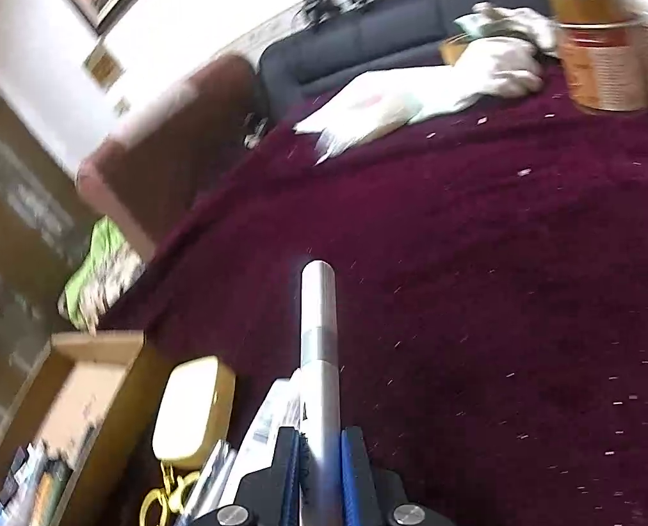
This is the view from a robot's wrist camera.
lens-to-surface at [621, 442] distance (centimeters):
10.5
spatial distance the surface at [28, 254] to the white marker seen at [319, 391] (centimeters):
333.2
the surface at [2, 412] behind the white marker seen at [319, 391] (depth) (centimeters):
195.4
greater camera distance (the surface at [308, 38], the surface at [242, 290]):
surface at [308, 38]
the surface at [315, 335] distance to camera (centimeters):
13.3
